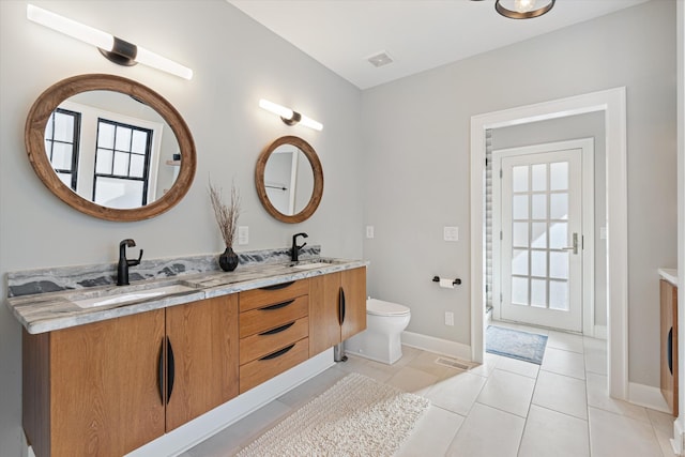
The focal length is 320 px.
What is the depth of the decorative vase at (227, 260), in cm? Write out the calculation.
Opposite edges: (228, 246), (228, 272)
Physical size ≈ 16.0 cm
Size in the image = 272 - 246 = 26 px
Depth = focal length * physical size / size in the image = 320 * 16.0 / 26 = 196.9 cm
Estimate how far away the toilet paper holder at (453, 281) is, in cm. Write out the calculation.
Opposite edges: (431, 279), (461, 282)
Physical size ≈ 26.9 cm
Size in the image = sqrt((461 - 431)^2 + (282 - 279)^2) = 30 px
Depth = focal length * physical size / size in the image = 320 * 26.9 / 30 = 286.9 cm
